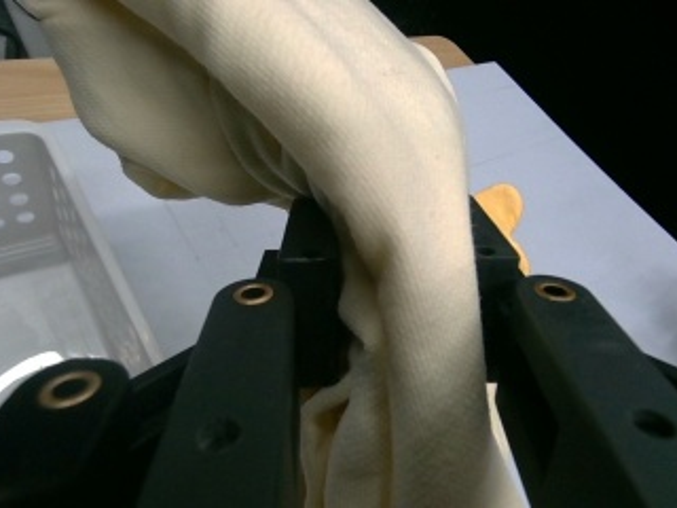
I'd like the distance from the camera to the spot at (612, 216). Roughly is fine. Looks like 53 centimetres.
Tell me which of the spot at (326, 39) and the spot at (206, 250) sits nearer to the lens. The spot at (326, 39) is in front.
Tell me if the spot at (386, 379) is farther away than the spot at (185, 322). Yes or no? No
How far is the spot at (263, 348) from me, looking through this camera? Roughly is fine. Depth: 7 centimetres.
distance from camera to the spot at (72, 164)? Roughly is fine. Around 33 centimetres.
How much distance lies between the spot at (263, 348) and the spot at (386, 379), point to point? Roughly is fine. Estimated: 3 centimetres.
